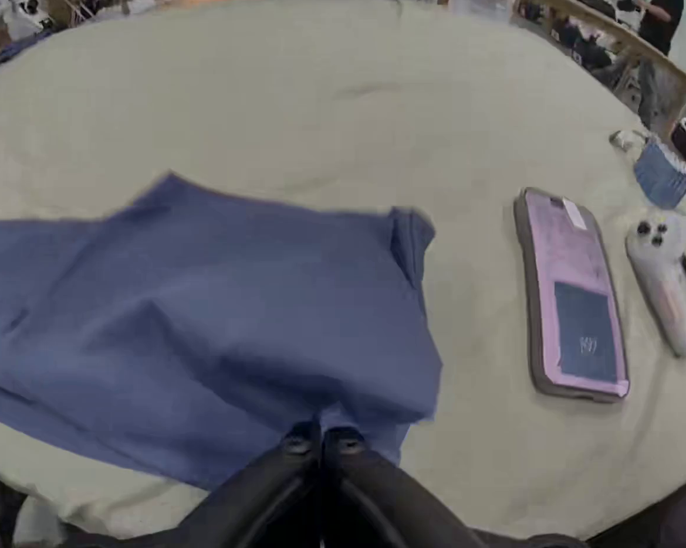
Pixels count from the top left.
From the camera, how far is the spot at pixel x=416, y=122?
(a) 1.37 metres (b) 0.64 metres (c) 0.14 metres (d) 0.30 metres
d
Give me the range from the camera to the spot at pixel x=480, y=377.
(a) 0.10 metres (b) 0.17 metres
b
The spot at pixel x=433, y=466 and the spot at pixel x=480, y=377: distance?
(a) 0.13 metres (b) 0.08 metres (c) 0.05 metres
c
